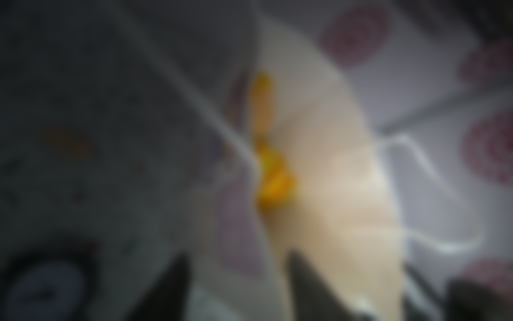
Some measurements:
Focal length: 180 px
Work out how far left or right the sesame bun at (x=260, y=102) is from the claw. Right: 2.5 cm
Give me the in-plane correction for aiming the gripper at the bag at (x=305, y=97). Right: 8.1 cm, up: 5.3 cm
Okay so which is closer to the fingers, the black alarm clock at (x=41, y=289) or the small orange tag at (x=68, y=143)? The black alarm clock
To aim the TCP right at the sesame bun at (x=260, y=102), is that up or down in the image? Up
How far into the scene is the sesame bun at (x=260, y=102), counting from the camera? About 20.4 cm
